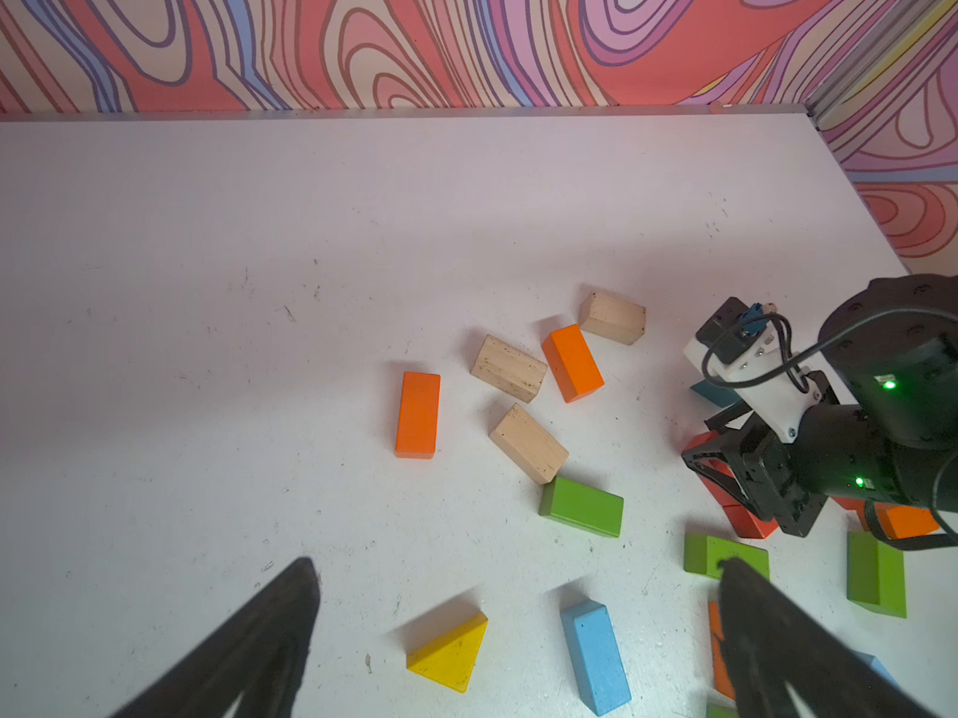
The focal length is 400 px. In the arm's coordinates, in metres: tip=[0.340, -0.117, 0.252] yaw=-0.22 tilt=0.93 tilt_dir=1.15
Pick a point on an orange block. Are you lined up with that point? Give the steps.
Orange block: at (416, 442)
Spot straight below the gripper: (431, 559)
Gap right in the picture ≈ -0.020 m
Gap up in the picture ≈ 0.075 m
Picture right, in the arm's axes = (cos(yaw), sin(yaw)) = (cos(-0.22), sin(-0.22)) = (0.976, -0.218)
Picture up, in the arm's axes = (-sin(yaw), cos(yaw)) = (0.218, 0.976)
Move = gap right × picture right + gap up × picture up = -0.020 × (0.976, -0.218) + 0.075 × (0.218, 0.976) = (-0.003, 0.078) m
Goal = tip + move = (0.340, -0.117) + (-0.003, 0.078) = (0.337, -0.039) m
Length of the move = √((-0.003)² + 0.078²) = 0.078 m
Lined up (within 0.02 m)? 0.078 ≥ 0.02, so no
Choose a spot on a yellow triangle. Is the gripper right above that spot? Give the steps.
Yellow triangle: at (444, 659)
Spot straight below the gripper: (431, 559)
Gap right in the picture ≈ 0.010 m
Gap up in the picture ≈ -0.055 m
Picture right, in the arm's axes = (cos(yaw), sin(yaw)) = (cos(-0.22), sin(-0.22)) = (0.976, -0.218)
Picture up, in the arm's axes = (-sin(yaw), cos(yaw)) = (0.218, 0.976)
Move = gap right × picture right + gap up × picture up = 0.010 × (0.976, -0.218) + (-0.055) × (0.218, 0.976) = (-0.002, -0.056) m
Goal = tip + move = (0.340, -0.117) + (-0.002, -0.056) = (0.338, -0.173) m
Length of the move = √((-0.002)² + (-0.056)²) = 0.056 m
Lined up (within 0.02 m)? 0.056 ≥ 0.02, so no
